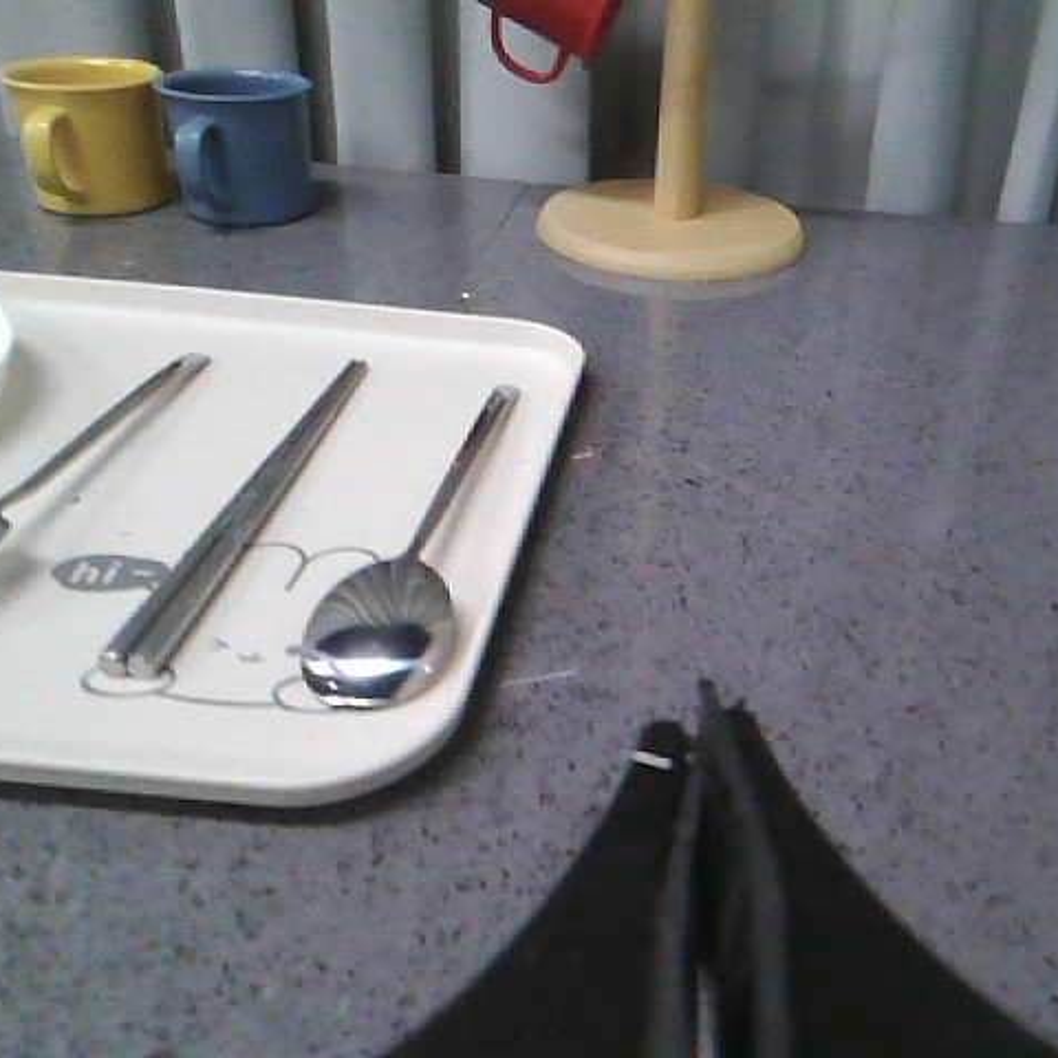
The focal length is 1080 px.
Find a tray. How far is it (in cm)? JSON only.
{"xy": [228, 728], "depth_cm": 26.1}
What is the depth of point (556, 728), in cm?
26.9
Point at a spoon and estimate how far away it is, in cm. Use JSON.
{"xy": [378, 638], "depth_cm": 28.1}
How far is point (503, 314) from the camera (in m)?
0.497
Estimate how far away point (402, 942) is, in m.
0.216
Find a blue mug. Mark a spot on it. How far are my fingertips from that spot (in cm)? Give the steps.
Where the fingertips would meet: pixel (711, 801), depth ≈ 11.7 cm
Blue mug: pixel (241, 133), depth ≈ 54.9 cm
Forward = object depth - fingertip depth = 54.9 - 11.7 = 43.2 cm
Right of the fingertips ≈ -22.5 cm
Down from the fingertips ≈ -21.7 cm
Distance = sqrt(forward^2 + right^2 + down^2) = sqrt(43.2^2 + (-22.5)^2 + (-21.7)^2) = 53.3 cm
